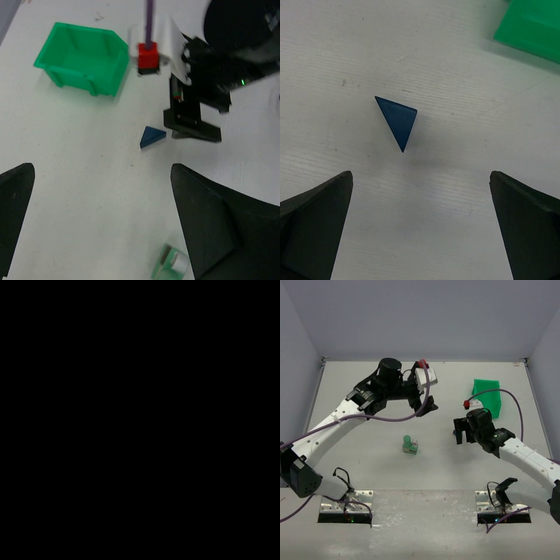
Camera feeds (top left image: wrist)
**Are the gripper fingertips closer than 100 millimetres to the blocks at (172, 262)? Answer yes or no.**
No.

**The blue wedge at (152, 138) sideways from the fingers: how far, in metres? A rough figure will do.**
Right: 0.09 metres.

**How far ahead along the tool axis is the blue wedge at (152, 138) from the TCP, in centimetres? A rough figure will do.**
21 centimetres.

